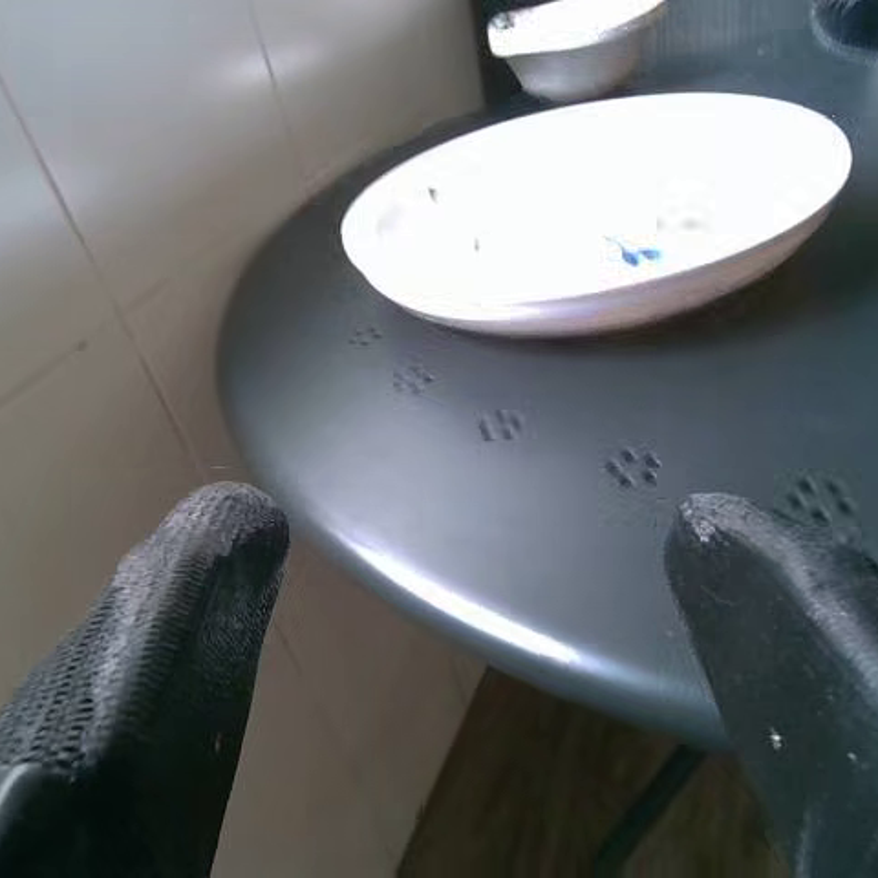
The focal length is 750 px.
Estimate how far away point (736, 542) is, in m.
0.088
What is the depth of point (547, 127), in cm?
42.7
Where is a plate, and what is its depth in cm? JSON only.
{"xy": [606, 203], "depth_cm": 38.9}
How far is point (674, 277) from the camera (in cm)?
26.0
